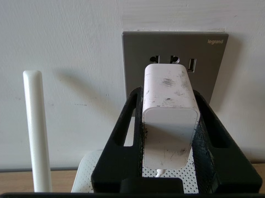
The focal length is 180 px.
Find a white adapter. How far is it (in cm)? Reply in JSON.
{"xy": [170, 110], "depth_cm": 9.2}
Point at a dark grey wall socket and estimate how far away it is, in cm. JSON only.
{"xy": [174, 52], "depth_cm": 14.9}
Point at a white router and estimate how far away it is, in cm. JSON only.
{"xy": [87, 170], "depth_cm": 20.8}
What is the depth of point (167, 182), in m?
0.062
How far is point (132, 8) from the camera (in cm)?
13.6
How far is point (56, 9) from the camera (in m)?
0.133
